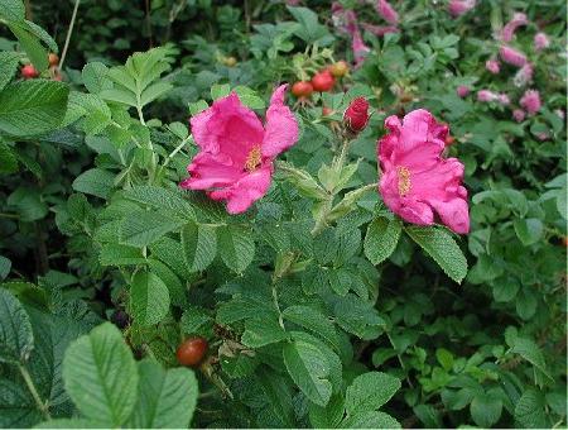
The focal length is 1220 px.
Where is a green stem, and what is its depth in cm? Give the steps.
Pixel: (34, 392)
Opposite edges: (19, 364), (48, 419)
Apparent size = √((48 − 19)² + (419 − 364)²) = 62 px
True size ≈ 3.2 cm
Depth = focal length × true size ÷ apparent size = 1220 × 3.2 ÷ 62 = 63.0 cm
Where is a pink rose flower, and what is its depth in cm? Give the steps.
Pixel: (239, 149)
Opposite edges: (207, 192), (287, 85)
Apparent size = √((287 − 207)² + (192 − 85)²) = 134 px
True size ≈ 8.1 cm
Depth = focal length × true size ÷ apparent size = 1220 × 8.1 ÷ 134 = 73.7 cm
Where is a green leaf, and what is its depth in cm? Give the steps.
Pixel: (162, 200)
Opposite edges: (126, 190), (195, 213)
Apparent size = √((195 − 126)² + (213 − 190)²) = 73 px
True size ≈ 4.2 cm
Depth = focal length × true size ÷ apparent size = 1220 × 4.2 ÷ 73 = 70.2 cm
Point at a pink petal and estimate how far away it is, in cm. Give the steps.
Pixel: (227, 128)
Opposite edges: (191, 123), (263, 132)
Apparent size = √((263 − 191)² + (132 − 123)²) = 73 px
True size ≈ 4.4 cm
Depth = focal length × true size ÷ apparent size = 1220 × 4.4 ÷ 73 = 73.5 cm
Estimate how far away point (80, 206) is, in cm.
91.0
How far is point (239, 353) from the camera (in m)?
0.752
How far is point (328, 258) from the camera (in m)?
0.775
